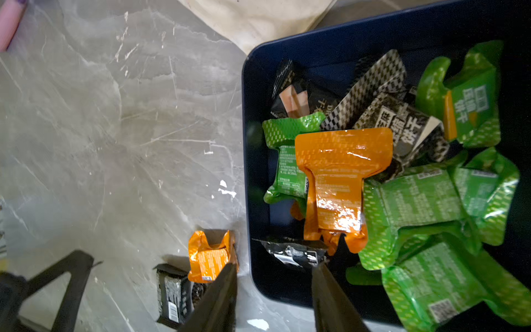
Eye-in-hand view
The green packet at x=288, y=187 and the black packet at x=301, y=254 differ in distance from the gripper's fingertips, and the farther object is the green packet.
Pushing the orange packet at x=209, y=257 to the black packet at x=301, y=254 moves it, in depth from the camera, closer
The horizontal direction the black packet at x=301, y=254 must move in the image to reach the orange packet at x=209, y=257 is left.
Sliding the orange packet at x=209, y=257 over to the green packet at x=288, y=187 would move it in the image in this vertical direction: up.
